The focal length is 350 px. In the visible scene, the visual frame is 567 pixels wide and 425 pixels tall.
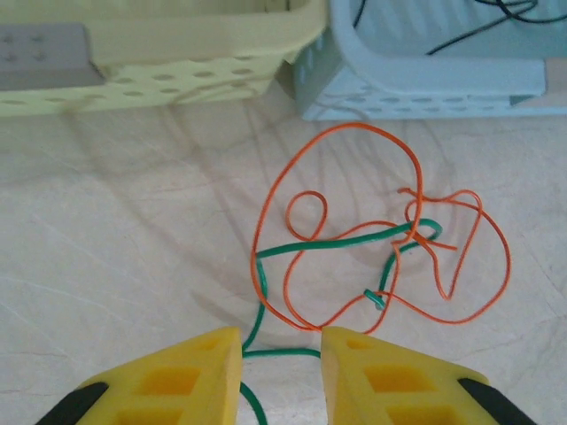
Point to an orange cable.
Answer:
(354, 126)

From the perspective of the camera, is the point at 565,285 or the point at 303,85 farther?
the point at 565,285

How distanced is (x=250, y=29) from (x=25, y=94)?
8.7 centimetres

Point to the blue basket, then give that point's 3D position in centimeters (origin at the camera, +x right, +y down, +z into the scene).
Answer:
[425,84], at (4.0, -3.5, 9.5)

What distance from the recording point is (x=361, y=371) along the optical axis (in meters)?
0.067

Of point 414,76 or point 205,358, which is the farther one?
point 414,76

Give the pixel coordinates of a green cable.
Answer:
[337, 243]

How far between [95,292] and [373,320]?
0.449 feet

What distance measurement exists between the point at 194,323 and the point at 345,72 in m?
0.128

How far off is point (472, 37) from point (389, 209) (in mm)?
107

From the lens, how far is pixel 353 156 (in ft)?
0.590

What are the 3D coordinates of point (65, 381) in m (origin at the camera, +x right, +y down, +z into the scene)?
(-0.097, 0.076, 0.156)

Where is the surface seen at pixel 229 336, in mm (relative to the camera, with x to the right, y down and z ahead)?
(-12, 29, 82)

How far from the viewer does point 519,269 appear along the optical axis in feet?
0.644

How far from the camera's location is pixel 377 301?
0.179 metres

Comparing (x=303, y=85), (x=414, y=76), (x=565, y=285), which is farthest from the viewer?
(x=565, y=285)

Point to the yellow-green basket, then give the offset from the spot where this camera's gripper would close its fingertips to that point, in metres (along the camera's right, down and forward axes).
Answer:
(177, 79), offset (-0.037, -0.083, 0.031)

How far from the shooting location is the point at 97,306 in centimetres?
15.9

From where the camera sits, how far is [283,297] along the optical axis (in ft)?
0.568

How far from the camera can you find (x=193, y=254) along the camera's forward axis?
16.6cm

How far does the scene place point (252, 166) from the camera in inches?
6.73
